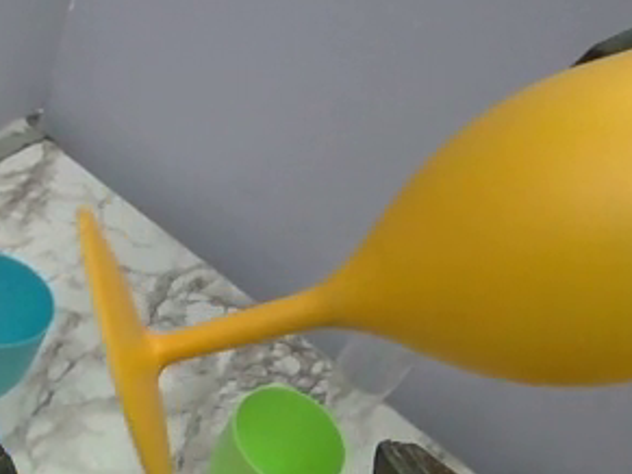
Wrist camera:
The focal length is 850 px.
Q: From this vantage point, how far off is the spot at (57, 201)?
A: 34.2 inches
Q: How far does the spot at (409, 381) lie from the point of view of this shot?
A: 35.9 inches
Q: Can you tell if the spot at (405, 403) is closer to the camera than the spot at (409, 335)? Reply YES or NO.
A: NO
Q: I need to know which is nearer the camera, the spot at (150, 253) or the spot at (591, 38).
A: The spot at (591, 38)
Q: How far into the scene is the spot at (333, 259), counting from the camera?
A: 35.1 inches
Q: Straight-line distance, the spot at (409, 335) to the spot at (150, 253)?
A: 27.6 inches
